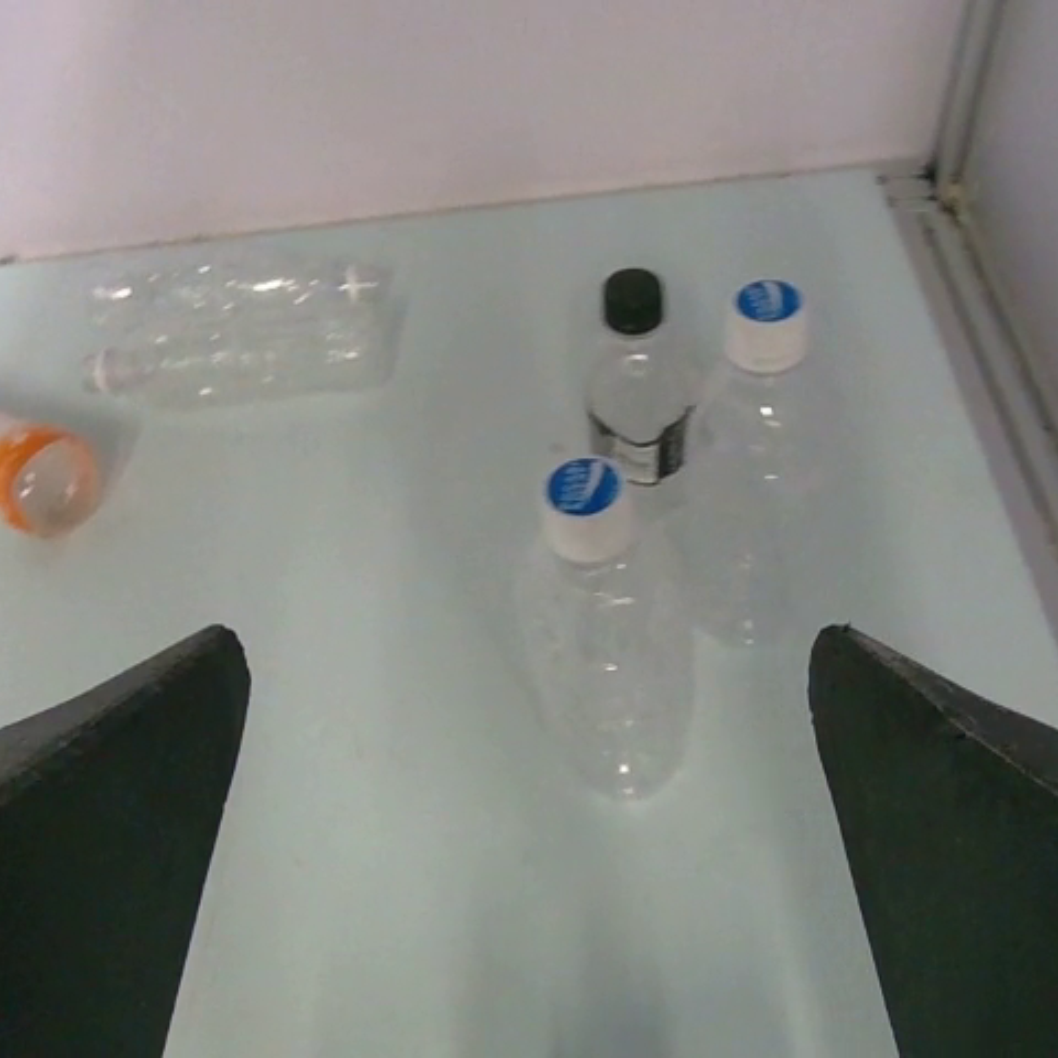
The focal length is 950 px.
Q: Select the object that is smaller in real life: the white cap at x=770, y=309 or the orange bottle.
A) the white cap
B) the orange bottle
A: A
Q: Compared to the orange bottle, does the white cap at x=770, y=309 lie to the left or the right in this wrist-camera image?
A) right
B) left
A: A
Q: Does sliding the orange bottle across to the white cap at x=770, y=309 bring it closer to the camera or take it farther from the camera?
A) farther
B) closer
A: B
